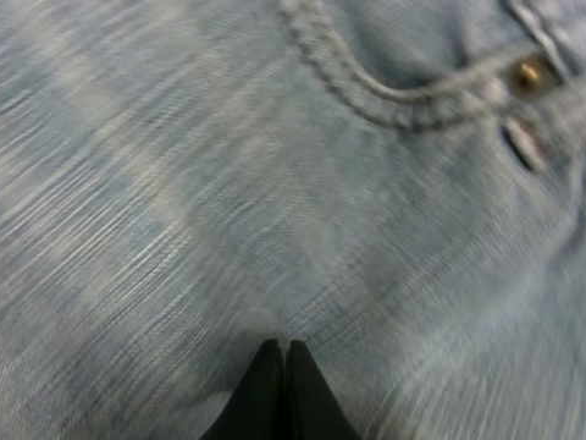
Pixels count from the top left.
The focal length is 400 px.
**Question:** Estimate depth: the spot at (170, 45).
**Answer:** It's 12.4 centimetres away.

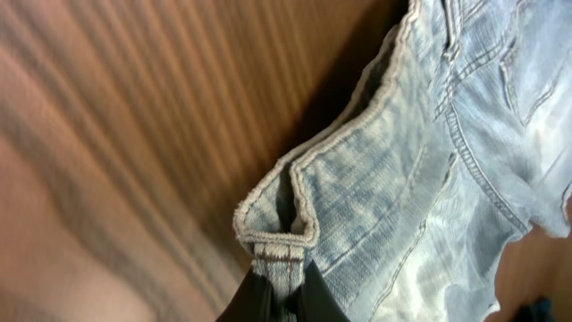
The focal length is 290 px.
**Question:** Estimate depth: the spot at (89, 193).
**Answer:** It's 10.9 centimetres away.

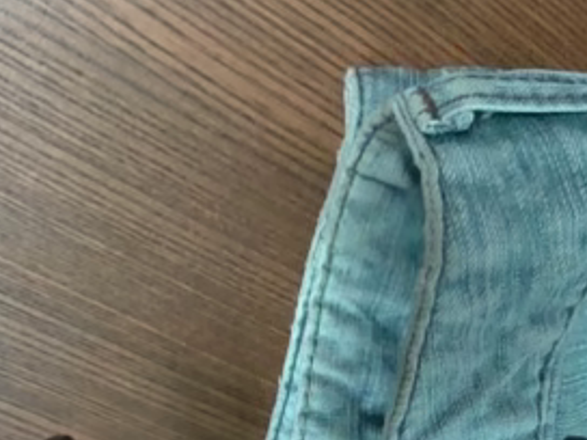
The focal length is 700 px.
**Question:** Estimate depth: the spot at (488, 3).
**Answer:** It's 18.2 centimetres away.

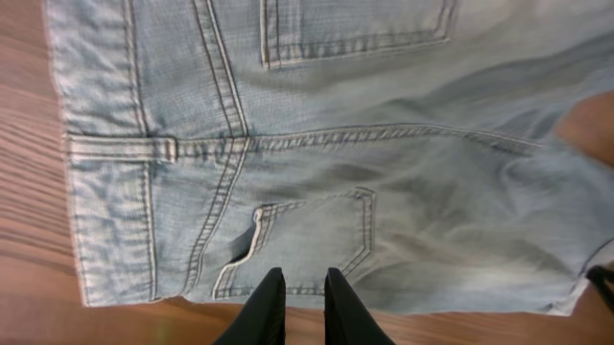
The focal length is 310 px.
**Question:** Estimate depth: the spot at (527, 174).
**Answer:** It's 30.3 centimetres away.

